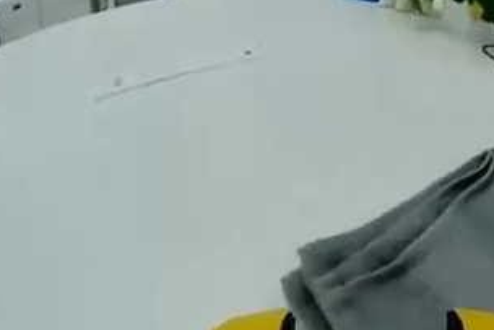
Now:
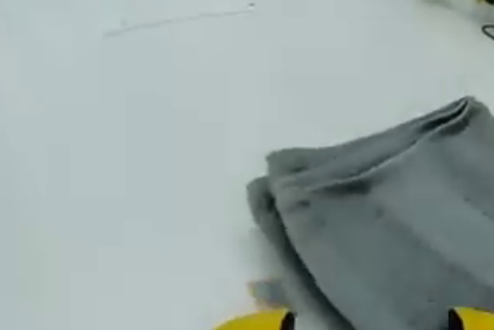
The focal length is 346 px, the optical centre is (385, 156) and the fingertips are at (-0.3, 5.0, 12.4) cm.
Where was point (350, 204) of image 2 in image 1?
[388, 290]
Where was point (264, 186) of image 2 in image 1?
[300, 280]
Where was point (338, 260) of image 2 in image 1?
out of view
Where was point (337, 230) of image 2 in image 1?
[380, 320]
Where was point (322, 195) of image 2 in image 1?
[363, 288]
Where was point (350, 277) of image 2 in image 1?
out of view
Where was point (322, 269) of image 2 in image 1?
out of view
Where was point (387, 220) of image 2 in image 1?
[423, 297]
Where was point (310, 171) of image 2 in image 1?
[347, 262]
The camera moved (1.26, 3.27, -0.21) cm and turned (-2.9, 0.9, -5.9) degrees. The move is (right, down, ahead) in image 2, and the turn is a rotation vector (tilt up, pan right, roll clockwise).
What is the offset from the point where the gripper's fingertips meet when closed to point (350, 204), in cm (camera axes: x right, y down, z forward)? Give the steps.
In image 1: (388, 290)
Lens distortion: too large to triangulate
Depth by eye ≈ 17.3 cm
Right of the camera = (x - centre x) × depth / focal length = (350 - 385) × 17.3 / 346 = -1.8 cm
Down from the camera = (y - centre y) × depth / focal length = (204 - 156) × 17.3 / 346 = 2.4 cm
Offset = (right, down, depth) - fingertips = (-1.8, 2.4, 17.3) - (-0.3, 5.0, 12.4) = (-1.5, -2.6, 4.9) cm
Is that point where the fingertips would close? no
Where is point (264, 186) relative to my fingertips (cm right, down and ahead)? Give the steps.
In image 1: (300, 280)
Lens distortion: too large to triangulate
Depth by eye ≈ 18.0 cm
Right of the camera ≈ -6.6 cm
Down from the camera ≈ 1.6 cm
Offset = (right, down, depth) - fingertips = (-6.6, 1.6, 18.0) - (-0.3, 5.0, 12.4) = (-6.3, -3.4, 5.6) cm
Is that point where the fingertips would close? no
